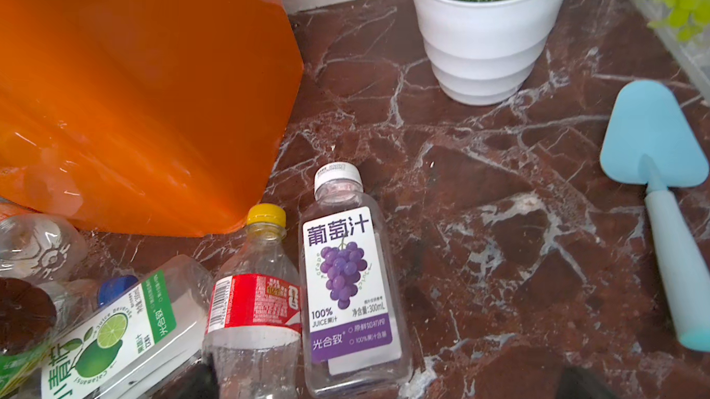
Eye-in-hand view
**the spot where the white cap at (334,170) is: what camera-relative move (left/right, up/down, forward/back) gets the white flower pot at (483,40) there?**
118 mm left, 94 mm down and 18 mm forward

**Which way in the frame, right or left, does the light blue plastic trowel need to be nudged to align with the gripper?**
left

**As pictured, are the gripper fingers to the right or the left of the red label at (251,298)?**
right

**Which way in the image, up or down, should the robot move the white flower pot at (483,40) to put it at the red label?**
down

